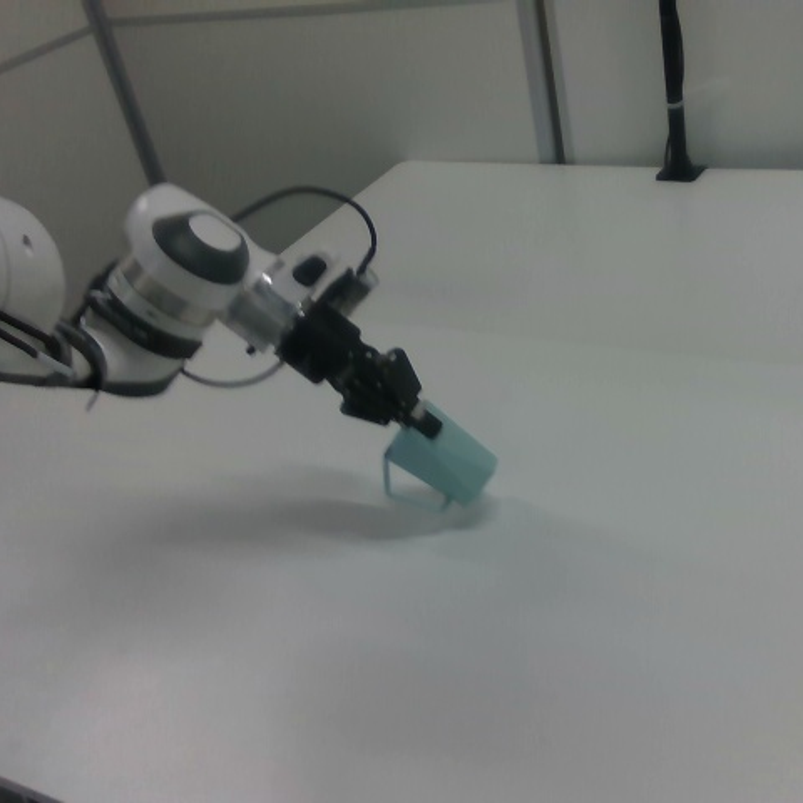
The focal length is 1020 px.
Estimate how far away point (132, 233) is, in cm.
93.4
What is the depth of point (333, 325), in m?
1.008
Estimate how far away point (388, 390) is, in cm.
103.5
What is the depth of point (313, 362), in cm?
100.4
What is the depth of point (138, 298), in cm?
88.4
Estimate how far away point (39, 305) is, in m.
0.701
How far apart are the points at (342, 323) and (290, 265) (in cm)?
7.7
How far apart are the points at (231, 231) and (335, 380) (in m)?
0.191
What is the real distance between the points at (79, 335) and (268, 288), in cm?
17.8
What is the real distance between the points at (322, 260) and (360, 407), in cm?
17.0
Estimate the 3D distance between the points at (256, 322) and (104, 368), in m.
0.154
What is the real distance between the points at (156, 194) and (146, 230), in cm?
7.8
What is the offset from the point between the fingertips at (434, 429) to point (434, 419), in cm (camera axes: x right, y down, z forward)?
0.1, -1.1, -1.3
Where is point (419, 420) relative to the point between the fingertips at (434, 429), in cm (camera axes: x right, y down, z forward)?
-1.4, -0.9, -1.5
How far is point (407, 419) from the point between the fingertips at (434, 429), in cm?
3.0
